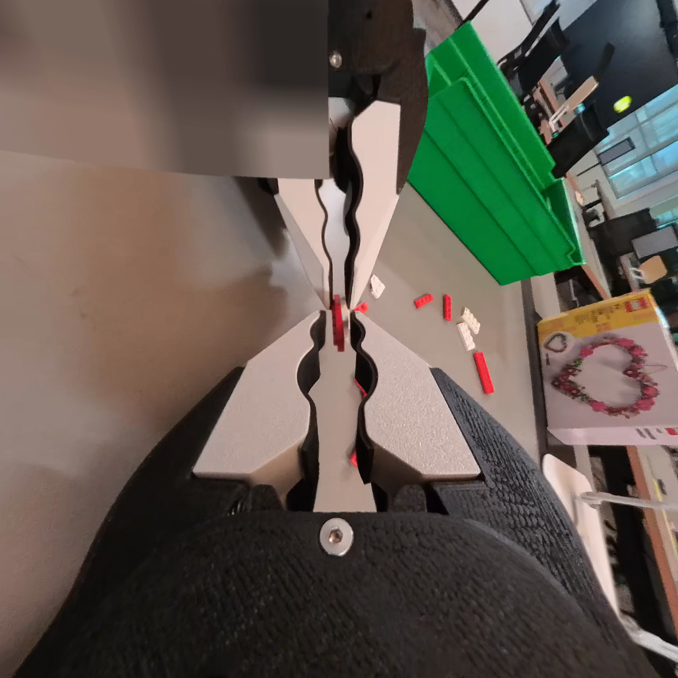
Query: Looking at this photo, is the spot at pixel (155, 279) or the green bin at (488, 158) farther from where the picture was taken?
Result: The green bin at (488, 158).
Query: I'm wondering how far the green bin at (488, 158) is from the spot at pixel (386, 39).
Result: 22.8 cm.
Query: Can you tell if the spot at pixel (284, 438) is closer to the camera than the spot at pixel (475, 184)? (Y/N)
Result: Y.
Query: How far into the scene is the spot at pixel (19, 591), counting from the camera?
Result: 9.7 cm.
